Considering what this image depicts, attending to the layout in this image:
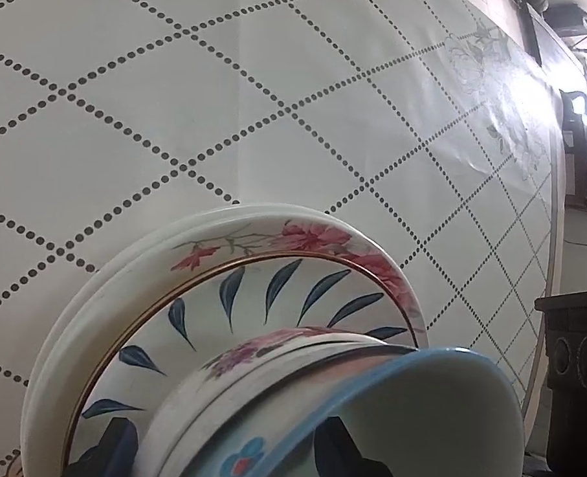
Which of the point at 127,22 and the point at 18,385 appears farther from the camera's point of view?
the point at 127,22

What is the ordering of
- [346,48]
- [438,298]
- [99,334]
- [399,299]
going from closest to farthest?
[99,334] < [399,299] < [346,48] < [438,298]

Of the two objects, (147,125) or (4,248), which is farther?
(147,125)

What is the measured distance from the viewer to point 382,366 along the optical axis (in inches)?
3.57

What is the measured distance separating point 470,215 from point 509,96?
0.490ft

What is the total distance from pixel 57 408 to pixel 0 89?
0.126m

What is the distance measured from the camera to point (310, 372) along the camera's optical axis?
0.310 feet

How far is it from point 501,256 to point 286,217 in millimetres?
258

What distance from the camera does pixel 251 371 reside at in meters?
0.103

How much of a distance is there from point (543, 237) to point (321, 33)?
0.332 metres

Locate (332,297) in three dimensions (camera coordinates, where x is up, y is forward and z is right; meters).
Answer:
(-0.025, 0.173, 0.017)

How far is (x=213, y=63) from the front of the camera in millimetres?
170

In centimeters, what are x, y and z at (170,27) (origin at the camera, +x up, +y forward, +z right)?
(9.9, 15.8, -5.0)

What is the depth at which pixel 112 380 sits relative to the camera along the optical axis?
0.117 meters

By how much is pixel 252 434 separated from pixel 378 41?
0.234 meters

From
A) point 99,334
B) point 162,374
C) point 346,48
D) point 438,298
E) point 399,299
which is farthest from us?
point 438,298

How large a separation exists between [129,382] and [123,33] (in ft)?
0.479

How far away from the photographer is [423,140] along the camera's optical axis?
251mm

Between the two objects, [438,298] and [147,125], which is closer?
[147,125]

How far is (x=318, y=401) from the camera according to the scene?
8.1 centimetres

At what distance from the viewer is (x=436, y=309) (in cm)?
26.9

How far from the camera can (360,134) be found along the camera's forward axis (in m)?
0.219

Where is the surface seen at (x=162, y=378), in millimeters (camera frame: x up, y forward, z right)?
(-53, 138, -50)
